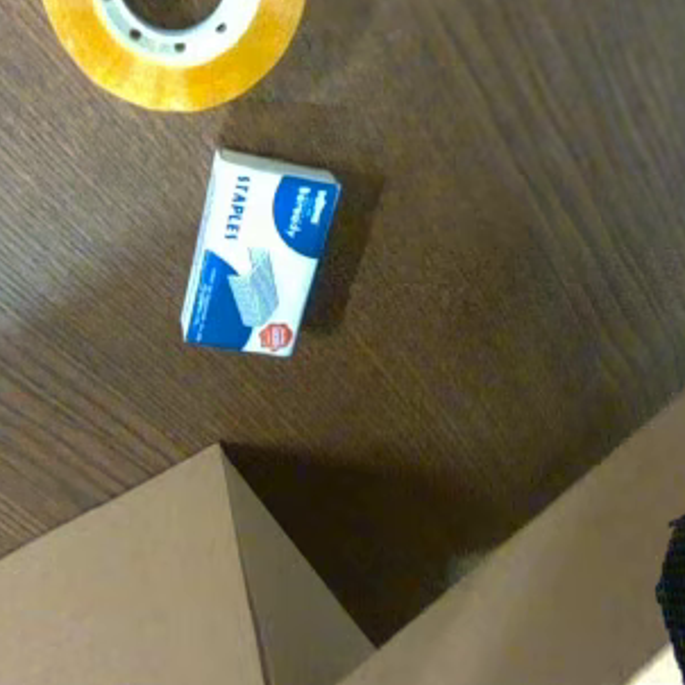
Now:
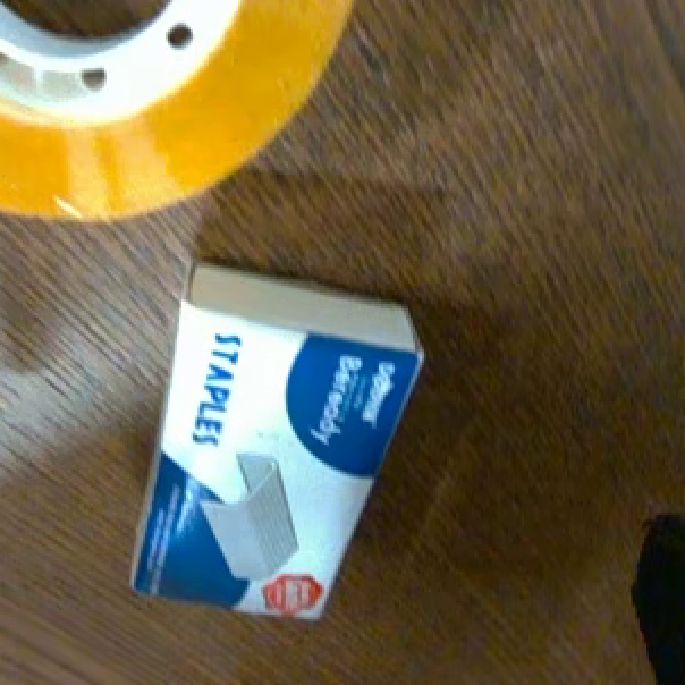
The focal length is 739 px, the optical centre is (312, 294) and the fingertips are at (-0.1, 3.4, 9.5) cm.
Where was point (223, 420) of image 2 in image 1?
[240, 225]
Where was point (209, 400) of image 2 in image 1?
[233, 213]
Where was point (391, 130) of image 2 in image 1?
[318, 76]
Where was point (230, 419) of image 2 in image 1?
[243, 224]
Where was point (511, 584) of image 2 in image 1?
[400, 358]
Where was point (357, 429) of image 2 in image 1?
[308, 228]
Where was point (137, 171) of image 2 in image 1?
[200, 89]
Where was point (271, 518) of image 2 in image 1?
[264, 285]
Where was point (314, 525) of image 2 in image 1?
[287, 290]
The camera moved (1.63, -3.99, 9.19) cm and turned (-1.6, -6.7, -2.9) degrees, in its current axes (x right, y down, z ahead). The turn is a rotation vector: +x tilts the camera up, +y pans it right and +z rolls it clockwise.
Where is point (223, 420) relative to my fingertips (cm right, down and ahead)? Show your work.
Match in image 1: (240, 225)
Lens distortion: small
Without the rotation = (240, 225) rotated by (1.6, 6.7, 2.9) degrees = (331, 203)
Parallax in y = 203 - 420 = -217 px
Pixels from centre = 203 - 294 = -91 px
Depth = (focal length * move down - pixels from centre * move ahead) / parallax = (739 * (-3.99) - (-91) * 9.19) / (-217) = (-2948.61 - (-836.29)) / (-217) = -2112.32 / (-217) = 9.7 cm
Right of the camera = (x - centre x) * depth / focal length = (223 - 312) * 9.7 / 739 = -1.2 cm
Down from the camera = (y - centre y) * depth / focal length = (420 - 294) * 9.7 / 739 = 1.7 cm
From the fingertips = (right, down, depth) - fingertips = (-1.2, 1.7, 9.7) - (-0.1, 3.4, 9.5) = (-1.1, -1.7, 0.2) cm
Between the fingers? maybe
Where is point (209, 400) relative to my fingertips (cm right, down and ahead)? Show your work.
Match in image 1: (233, 213)
Lens distortion: small
Without the rotation = (233, 213) rotated by (1.6, 6.7, 2.9) degrees = (324, 191)
Parallax in y = 191 - 400 = -209 px
Pixels from centre = 191 - 294 = -103 px
Depth = (focal length * move down - pixels from centre * move ahead) / parallax = (739 * (-3.99) - (-103) * 9.19) / (-209) = (-2948.61 - (-946.57)) / (-209) = -2002.04 / (-209) = 9.6 cm
Right of the camera = (x - centre x) * depth / focal length = (209 - 312) * 9.6 / 739 = -1.3 cm
Down from the camera = (y - centre y) * depth / focal length = (400 - 294) * 9.6 / 739 = 1.4 cm
From the fingertips = (right, down, depth) - fingertips = (-1.3, 1.4, 9.6) - (-0.1, 3.4, 9.5) = (-1.2, -2.0, 0.1) cm
Between the fingers? maybe
